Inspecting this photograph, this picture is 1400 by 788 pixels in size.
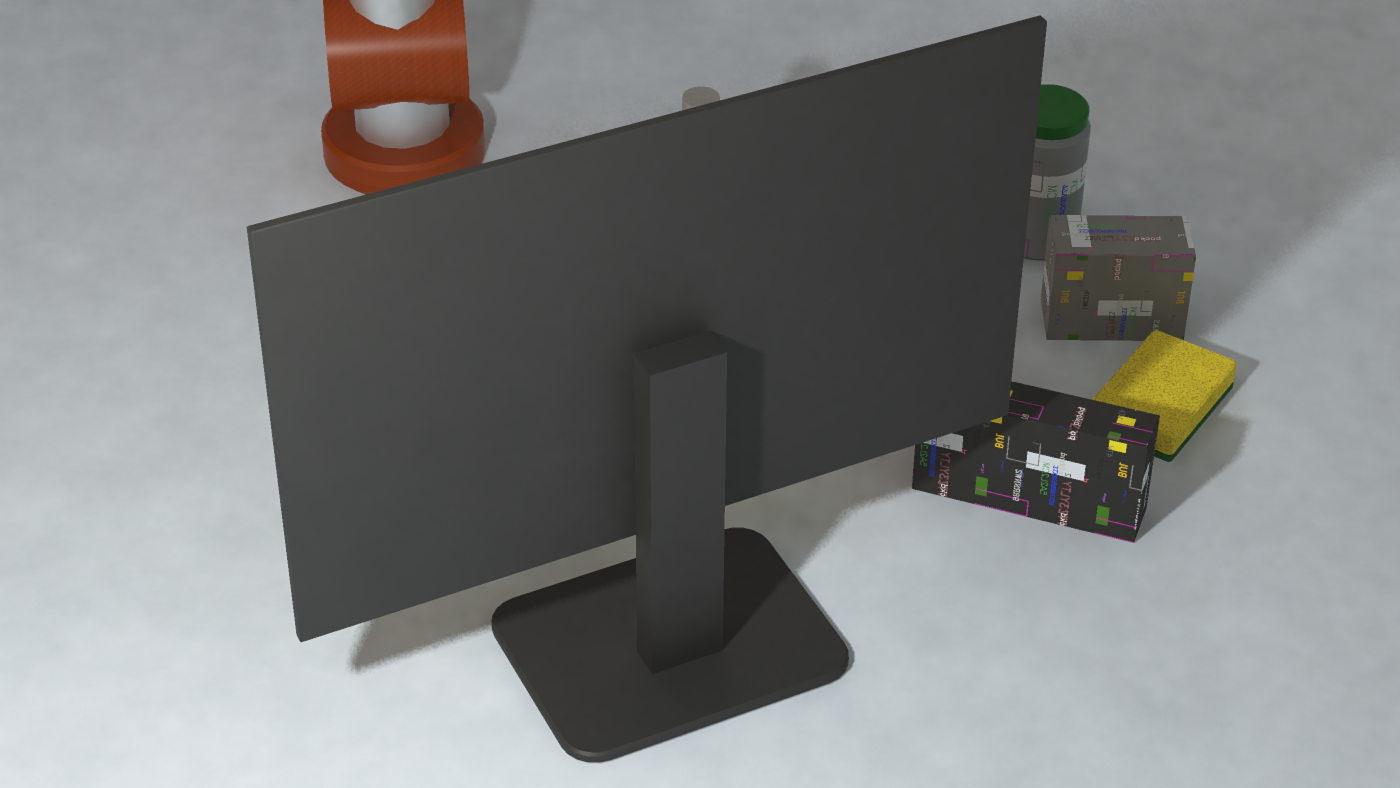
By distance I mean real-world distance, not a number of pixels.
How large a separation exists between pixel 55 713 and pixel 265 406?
349 millimetres

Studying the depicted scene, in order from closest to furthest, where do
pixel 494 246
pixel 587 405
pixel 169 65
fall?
pixel 494 246 → pixel 587 405 → pixel 169 65

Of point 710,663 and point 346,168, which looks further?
point 346,168

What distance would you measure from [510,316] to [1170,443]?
2.061 ft

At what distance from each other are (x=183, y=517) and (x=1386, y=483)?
0.91 m

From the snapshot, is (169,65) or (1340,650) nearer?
(1340,650)

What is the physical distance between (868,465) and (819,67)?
22.06 inches

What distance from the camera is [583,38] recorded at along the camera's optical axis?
259.3cm

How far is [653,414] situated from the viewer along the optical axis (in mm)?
1787

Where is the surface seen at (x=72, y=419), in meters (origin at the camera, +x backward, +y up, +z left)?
(-2.163, -0.020, 0.491)

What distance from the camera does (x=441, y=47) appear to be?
2.32 metres

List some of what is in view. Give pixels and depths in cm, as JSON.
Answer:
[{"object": "box", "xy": [1049, 462], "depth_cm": 204.0}, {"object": "sponge", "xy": [1171, 387], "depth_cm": 215.8}]

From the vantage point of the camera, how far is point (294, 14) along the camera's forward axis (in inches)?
103.28

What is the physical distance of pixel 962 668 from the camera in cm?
195.8

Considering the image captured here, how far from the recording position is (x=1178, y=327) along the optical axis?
7.336 ft

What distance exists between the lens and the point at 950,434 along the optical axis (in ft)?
6.75

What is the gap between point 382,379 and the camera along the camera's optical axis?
1703 millimetres

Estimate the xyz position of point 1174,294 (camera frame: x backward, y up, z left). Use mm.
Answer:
(-2215, 80, -380)
